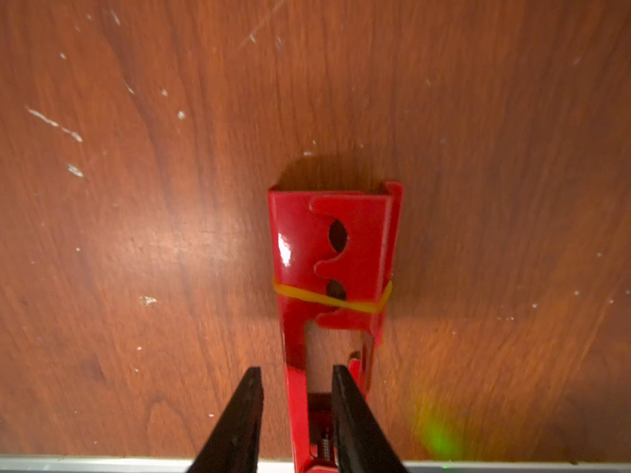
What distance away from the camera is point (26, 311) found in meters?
0.12

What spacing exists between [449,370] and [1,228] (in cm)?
20.6

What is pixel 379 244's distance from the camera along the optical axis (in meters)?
0.08

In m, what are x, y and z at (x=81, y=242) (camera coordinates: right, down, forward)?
(-0.096, 0.002, 0.105)

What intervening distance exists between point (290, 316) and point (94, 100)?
0.318 feet

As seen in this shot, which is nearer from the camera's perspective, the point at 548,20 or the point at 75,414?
the point at 548,20

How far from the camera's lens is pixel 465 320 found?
12.3 centimetres

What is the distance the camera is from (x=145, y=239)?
0.345 feet

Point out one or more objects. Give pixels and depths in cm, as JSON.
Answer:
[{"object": "red pruning pliers", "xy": [333, 245], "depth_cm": 8.7}]

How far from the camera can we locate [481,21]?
8.2 cm

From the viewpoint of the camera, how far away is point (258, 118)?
0.296 ft

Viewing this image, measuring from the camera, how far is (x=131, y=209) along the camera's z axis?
0.10 metres

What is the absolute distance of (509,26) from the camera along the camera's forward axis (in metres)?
0.08

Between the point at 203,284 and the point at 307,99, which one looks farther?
the point at 203,284

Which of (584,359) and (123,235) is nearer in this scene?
(123,235)

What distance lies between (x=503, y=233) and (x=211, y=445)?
0.12 m

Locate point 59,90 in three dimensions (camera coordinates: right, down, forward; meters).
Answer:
(-0.087, -0.046, 0.085)

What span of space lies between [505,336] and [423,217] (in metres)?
0.07
